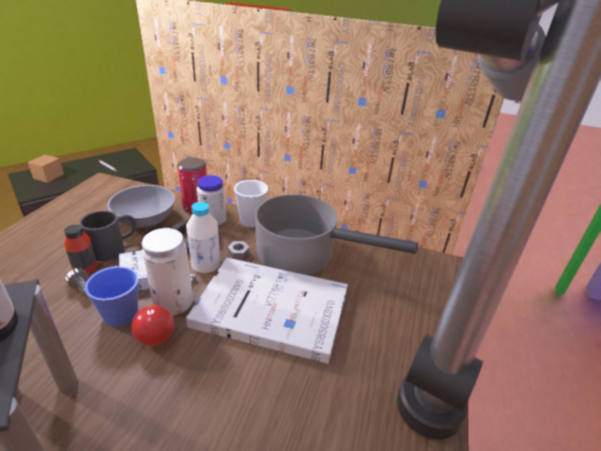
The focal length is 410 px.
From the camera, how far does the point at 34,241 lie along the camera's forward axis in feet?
2.89

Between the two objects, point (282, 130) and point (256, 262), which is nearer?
point (256, 262)

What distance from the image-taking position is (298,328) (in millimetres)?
694

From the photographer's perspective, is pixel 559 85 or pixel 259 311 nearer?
pixel 559 85

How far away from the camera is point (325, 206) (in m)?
0.90

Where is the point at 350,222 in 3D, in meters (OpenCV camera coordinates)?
(0.160, -0.010, 1.313)

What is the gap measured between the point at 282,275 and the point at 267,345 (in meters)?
0.16

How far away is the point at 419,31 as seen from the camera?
0.97 m

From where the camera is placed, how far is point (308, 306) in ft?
2.42

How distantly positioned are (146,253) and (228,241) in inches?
10.75

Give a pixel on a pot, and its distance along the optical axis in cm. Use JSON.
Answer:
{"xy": [307, 224], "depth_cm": 95.3}

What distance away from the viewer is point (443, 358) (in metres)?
0.52

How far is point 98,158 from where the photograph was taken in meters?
2.06

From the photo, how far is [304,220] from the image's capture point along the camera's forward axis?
950mm

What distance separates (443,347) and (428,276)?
35.7 centimetres

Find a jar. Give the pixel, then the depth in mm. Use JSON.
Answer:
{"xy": [213, 196], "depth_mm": 912}

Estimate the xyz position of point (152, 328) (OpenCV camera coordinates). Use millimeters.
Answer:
(-231, 161, 642)

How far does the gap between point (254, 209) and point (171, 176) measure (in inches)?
25.22

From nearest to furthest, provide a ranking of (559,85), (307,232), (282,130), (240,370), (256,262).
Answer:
(559,85)
(240,370)
(256,262)
(307,232)
(282,130)

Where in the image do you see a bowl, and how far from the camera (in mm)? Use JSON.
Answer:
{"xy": [143, 204], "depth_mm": 1002}
